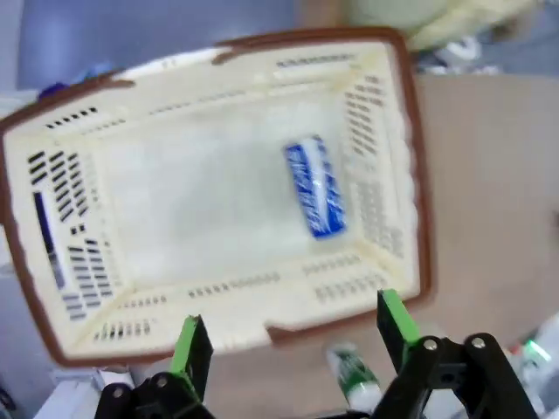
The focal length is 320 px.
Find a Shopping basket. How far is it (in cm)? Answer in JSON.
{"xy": [419, 175], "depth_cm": 24.2}
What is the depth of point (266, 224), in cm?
43.4
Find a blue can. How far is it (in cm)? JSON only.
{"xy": [316, 189], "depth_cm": 42.1}
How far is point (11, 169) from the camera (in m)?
0.207
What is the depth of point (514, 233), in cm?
51.8
